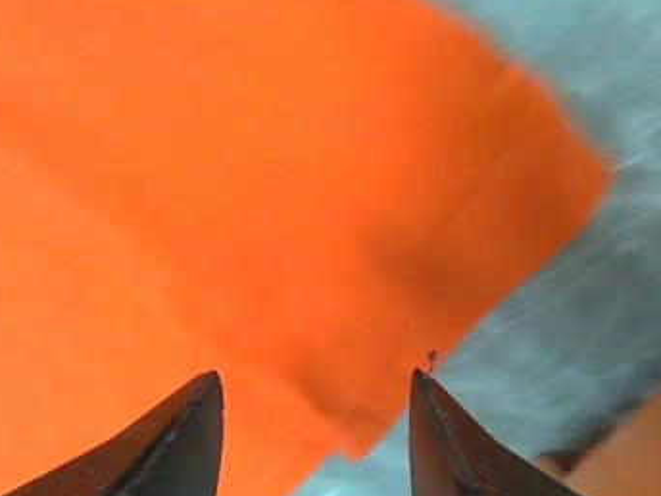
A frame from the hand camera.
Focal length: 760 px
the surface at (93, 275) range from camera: 21.6 centimetres
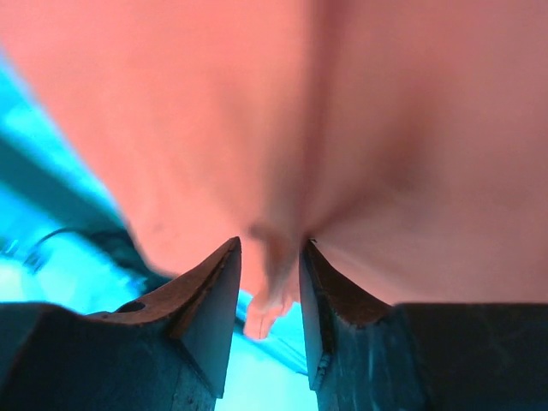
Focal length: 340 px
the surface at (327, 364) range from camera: 6.9 centimetres
